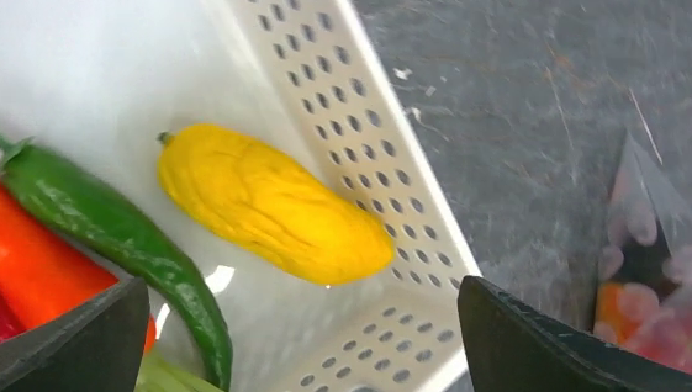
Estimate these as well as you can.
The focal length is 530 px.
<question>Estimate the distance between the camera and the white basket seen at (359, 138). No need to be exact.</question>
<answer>Around 10 in.</answer>
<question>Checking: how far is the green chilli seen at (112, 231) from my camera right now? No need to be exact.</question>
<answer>The green chilli seen at (112, 231) sits about 9 in away.</answer>
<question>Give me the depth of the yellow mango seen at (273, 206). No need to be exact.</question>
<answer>It's about 9 in away.</answer>
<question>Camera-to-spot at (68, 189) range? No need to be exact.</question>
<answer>Approximately 8 in.</answer>
